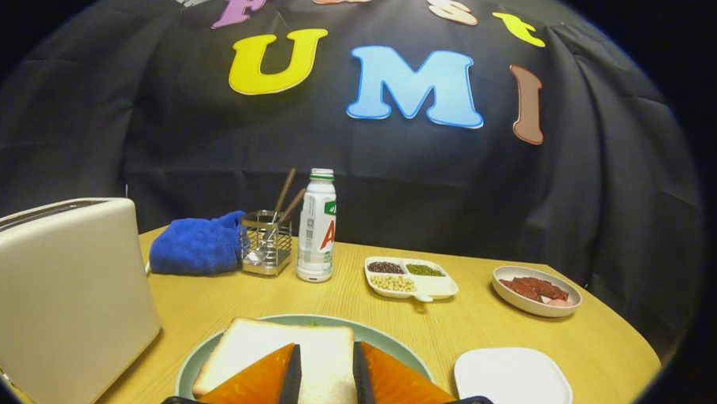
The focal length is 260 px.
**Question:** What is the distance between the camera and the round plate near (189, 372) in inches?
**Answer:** 4.9in

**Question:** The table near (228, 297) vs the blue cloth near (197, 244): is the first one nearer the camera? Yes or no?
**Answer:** yes

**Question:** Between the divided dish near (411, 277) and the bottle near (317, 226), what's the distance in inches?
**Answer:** 7.3in

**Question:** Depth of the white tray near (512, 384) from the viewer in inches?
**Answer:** 6.1in

